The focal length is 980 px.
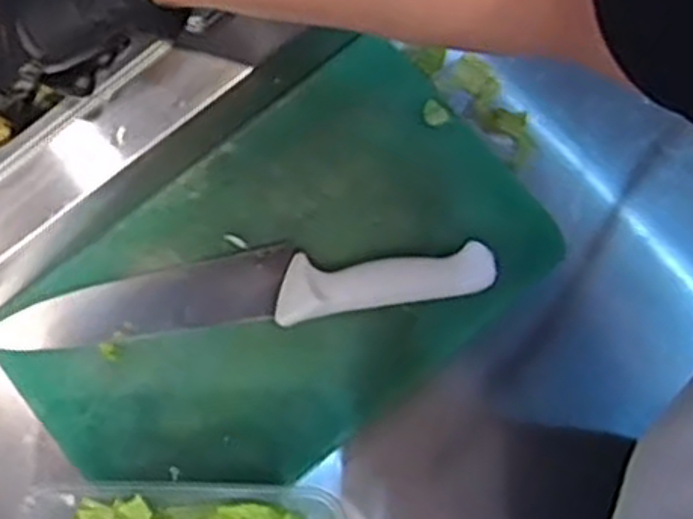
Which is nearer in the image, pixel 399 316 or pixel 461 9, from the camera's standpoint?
pixel 461 9

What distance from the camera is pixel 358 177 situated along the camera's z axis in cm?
65.0

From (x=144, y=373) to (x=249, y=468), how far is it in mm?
89

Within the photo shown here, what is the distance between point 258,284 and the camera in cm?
61.8

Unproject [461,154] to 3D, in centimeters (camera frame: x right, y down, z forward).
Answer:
(7.6, -7.0, 65.2)

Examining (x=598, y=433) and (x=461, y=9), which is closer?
(x=461, y=9)

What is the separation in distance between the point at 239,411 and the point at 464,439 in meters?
0.149

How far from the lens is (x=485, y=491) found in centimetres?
64.2

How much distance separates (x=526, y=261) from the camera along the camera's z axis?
65.2cm

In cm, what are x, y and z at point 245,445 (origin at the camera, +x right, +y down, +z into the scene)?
(-6.2, 11.5, 60.4)

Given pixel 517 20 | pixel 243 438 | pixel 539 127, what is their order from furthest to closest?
pixel 539 127 > pixel 243 438 > pixel 517 20

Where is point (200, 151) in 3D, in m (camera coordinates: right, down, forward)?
(-0.097, -0.071, 0.646)

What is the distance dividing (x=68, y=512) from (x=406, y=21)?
0.299 metres

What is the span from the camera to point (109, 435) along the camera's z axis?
0.603m

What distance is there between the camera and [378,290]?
605mm

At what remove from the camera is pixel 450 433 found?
641mm

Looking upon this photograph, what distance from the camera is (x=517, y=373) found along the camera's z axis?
0.650 m

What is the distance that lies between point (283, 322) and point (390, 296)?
68mm

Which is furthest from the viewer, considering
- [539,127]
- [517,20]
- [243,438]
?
[539,127]

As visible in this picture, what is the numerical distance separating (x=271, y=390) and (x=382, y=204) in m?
0.142

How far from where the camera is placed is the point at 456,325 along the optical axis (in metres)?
0.642

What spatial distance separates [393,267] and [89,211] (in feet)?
0.616
